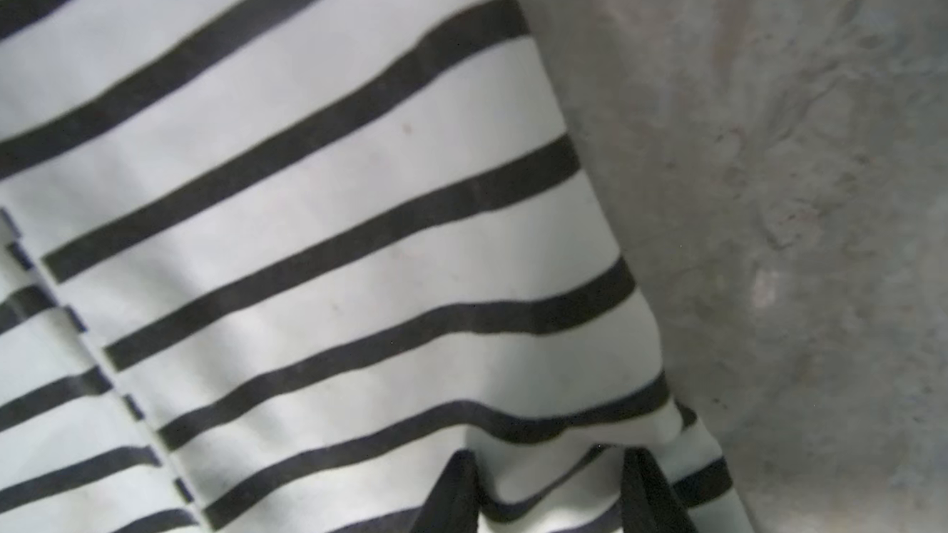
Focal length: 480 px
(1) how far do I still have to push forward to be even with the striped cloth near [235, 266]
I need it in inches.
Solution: 0.3 in
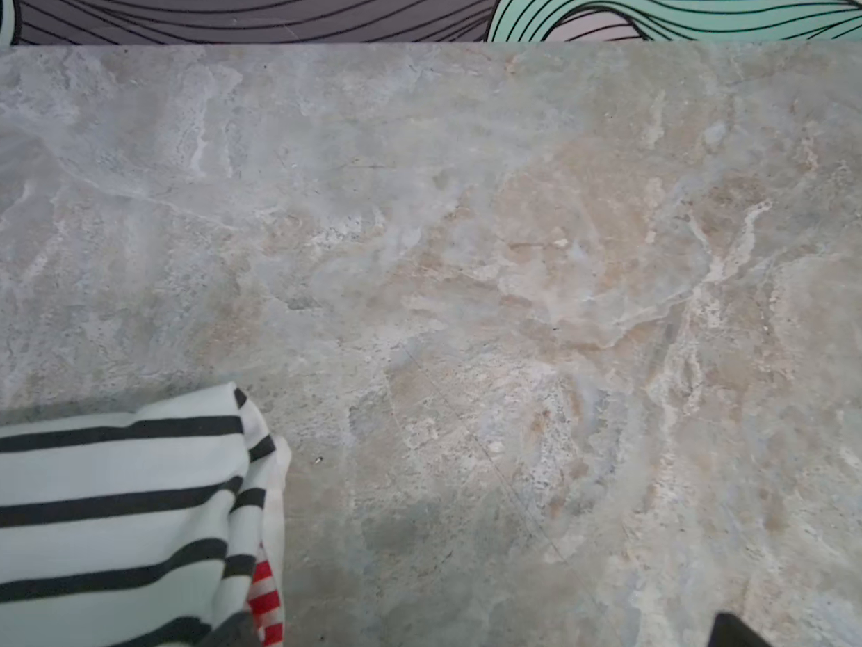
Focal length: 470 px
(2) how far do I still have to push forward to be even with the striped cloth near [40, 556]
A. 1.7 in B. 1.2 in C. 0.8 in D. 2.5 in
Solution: B
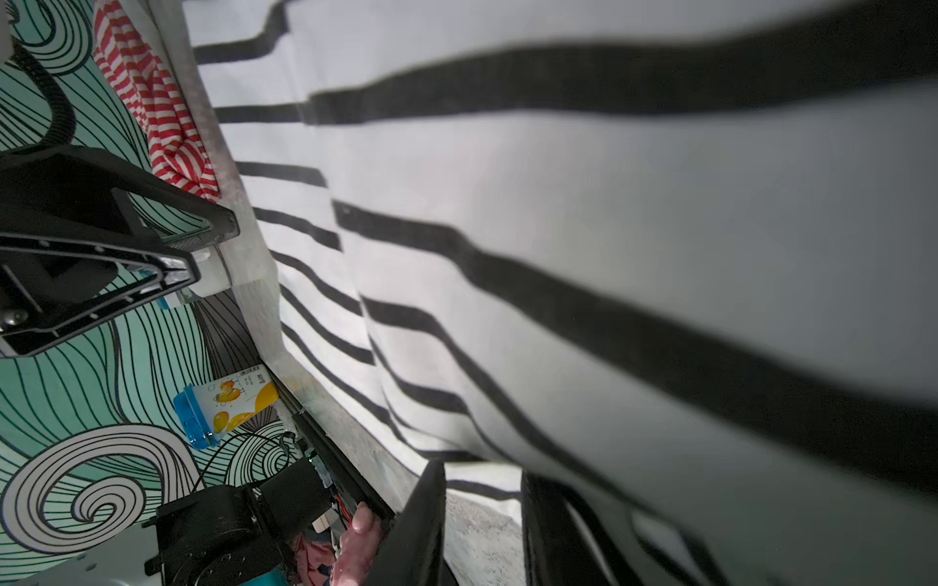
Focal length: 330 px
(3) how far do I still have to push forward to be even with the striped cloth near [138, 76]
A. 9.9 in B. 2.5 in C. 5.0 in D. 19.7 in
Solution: A
